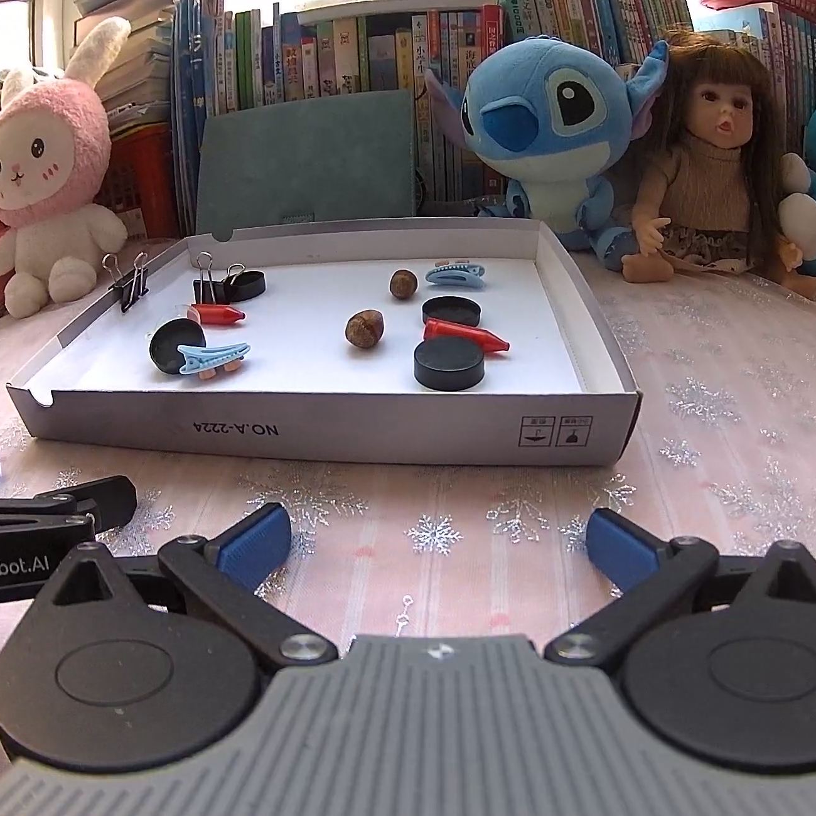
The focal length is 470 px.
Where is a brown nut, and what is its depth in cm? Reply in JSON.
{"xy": [366, 327], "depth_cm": 23.4}
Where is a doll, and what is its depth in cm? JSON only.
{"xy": [711, 191], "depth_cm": 33.0}
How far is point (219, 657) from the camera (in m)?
0.05
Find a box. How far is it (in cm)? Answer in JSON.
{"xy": [554, 400], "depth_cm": 15.8}
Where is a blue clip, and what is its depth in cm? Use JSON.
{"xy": [467, 276], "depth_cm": 30.3}
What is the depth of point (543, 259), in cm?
32.4
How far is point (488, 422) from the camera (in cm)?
16.3
